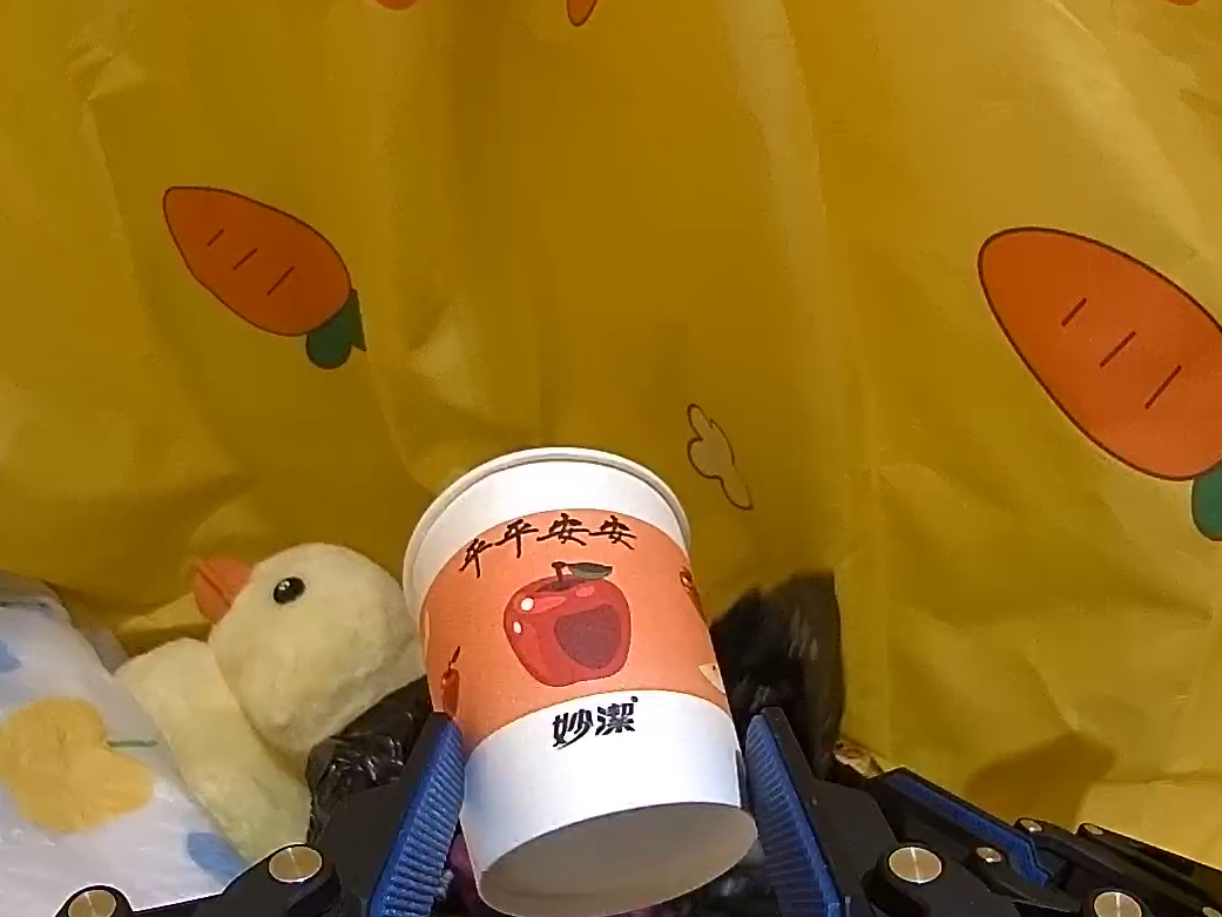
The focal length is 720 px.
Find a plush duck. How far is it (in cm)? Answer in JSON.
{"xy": [311, 635], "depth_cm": 34.2}
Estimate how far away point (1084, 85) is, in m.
0.18
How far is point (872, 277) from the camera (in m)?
0.28
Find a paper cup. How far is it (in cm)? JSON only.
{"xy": [566, 646], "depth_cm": 12.2}
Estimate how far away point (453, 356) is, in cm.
38.5
